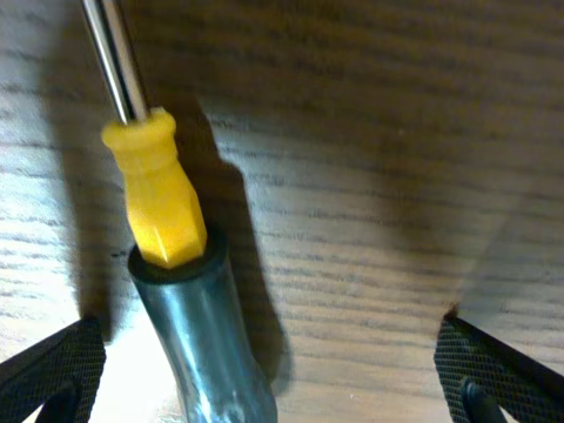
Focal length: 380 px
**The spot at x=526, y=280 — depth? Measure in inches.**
Around 3.4 in.

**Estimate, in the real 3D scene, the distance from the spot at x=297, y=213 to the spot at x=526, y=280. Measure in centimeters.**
Around 5.6 cm.

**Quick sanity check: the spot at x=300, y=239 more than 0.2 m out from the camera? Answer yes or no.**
No.

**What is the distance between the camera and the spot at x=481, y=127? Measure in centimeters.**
Around 6.6 cm.

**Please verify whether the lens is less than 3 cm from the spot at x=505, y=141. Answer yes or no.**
No.

